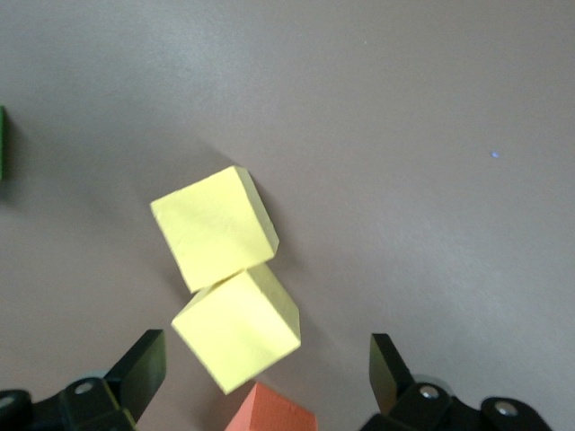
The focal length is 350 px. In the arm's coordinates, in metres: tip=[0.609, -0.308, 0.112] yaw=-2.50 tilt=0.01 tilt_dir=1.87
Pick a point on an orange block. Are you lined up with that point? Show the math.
Orange block: pixel (264, 410)
Going straight down, the gripper lands at: (274, 309)
Gap right in the picture ≈ -0.012 m
Gap up in the picture ≈ -0.093 m
Picture right, in the arm's axes = (cos(yaw), sin(yaw)) = (cos(-2.50), sin(-2.50)) = (-0.801, -0.598)
Picture up, in the arm's axes = (-sin(yaw), cos(yaw)) = (0.598, -0.801)
Move = gap right × picture right + gap up × picture up = -0.012 × (-0.801, -0.598) + (-0.093) × (0.598, -0.801) = (-0.046, 0.082) m
New position = tip + move = (0.609, -0.308) + (-0.046, 0.082) = (0.563, -0.226) m
Length of the move = √((-0.046)² + 0.082²) = 0.094 m
Lined up (within 0.02 m)? 0.094 ≥ 0.02, so no
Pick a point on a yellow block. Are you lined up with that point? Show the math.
Yellow block: pixel (238, 325)
Going straight down, the gripper lands at: (274, 309)
Gap right in the picture ≈ -0.023 m
Gap up in the picture ≈ -0.009 m
Picture right, in the arm's axes = (cos(yaw), sin(yaw)) = (cos(-2.50), sin(-2.50)) = (-0.801, -0.598)
Picture up, in the arm's axes = (-sin(yaw), cos(yaw)) = (0.598, -0.801)
Move = gap right × picture right + gap up × picture up = -0.023 × (-0.801, -0.598) + (-0.009) × (0.598, -0.801) = (0.013, 0.021) m
New position = tip + move = (0.609, -0.308) + (0.013, 0.021) = (0.622, -0.287) m
Length of the move = √(0.013² + 0.021²) = 0.025 m
Lined up (within 0.02 m)? 0.025 ≥ 0.02, so no
